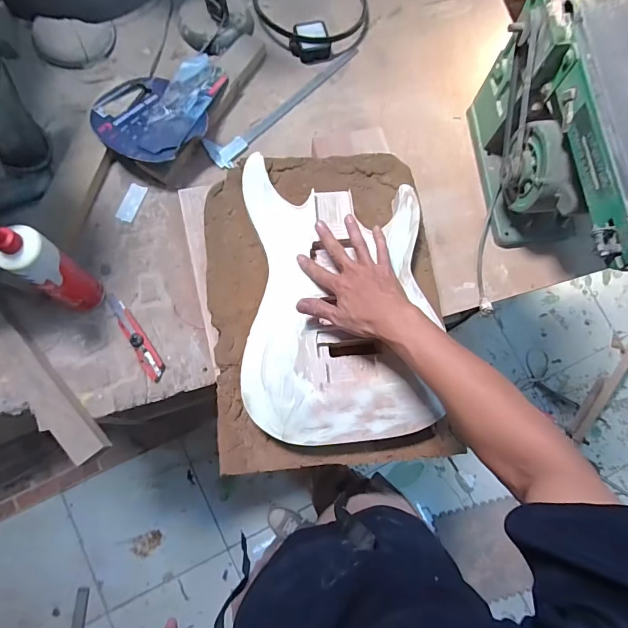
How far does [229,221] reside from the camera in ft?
2.170

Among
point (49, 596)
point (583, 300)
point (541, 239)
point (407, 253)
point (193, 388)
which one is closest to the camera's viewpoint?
point (407, 253)

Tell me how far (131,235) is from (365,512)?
62.1cm

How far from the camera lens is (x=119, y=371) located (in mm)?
702

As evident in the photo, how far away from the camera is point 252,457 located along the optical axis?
1.866ft

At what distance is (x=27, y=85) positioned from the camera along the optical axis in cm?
83.9

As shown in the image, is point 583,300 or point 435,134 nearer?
point 435,134

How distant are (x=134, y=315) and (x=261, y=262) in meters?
0.261

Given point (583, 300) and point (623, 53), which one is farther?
point (583, 300)

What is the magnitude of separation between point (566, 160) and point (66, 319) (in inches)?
33.60

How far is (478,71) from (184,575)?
1.555 metres

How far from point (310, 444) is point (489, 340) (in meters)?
1.131

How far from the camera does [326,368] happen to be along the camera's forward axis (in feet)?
1.872

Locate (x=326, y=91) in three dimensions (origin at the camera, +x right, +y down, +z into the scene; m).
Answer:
(0.027, -0.442, 0.861)

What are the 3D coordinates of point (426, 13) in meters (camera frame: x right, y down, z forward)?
(0.239, -0.628, 0.910)

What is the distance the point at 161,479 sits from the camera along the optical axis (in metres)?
1.295

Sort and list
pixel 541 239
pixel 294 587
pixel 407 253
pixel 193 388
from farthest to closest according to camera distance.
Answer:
pixel 541 239 > pixel 193 388 > pixel 407 253 > pixel 294 587

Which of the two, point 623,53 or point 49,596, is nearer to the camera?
point 623,53

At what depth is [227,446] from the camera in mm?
573

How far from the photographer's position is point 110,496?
50.25 inches

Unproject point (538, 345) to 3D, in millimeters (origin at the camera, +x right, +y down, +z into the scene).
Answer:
(829, 123, 1466)

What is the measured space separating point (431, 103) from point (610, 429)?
1296mm

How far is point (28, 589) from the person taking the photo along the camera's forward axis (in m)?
1.180
